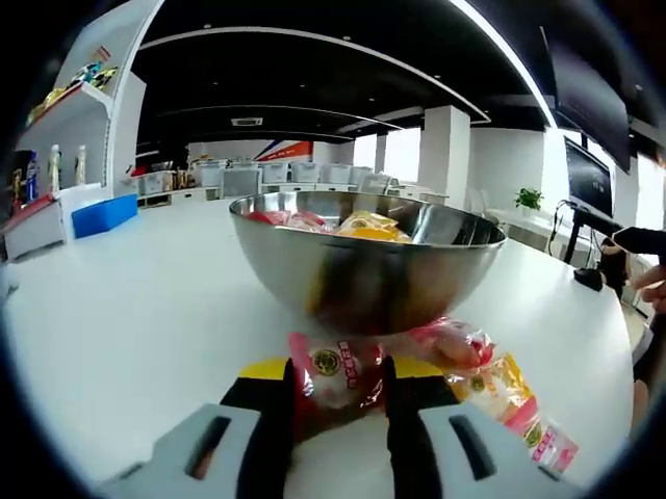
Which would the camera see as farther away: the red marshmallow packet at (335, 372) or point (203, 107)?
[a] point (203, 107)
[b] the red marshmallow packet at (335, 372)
a
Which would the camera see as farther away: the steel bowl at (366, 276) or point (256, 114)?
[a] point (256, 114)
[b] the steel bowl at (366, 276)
a
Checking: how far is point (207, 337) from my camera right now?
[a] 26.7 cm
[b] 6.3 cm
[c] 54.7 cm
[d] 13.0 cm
d
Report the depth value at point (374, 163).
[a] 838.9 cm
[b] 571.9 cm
b
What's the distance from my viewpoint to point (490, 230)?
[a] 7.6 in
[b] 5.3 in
b
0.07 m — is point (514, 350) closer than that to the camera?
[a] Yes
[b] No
b
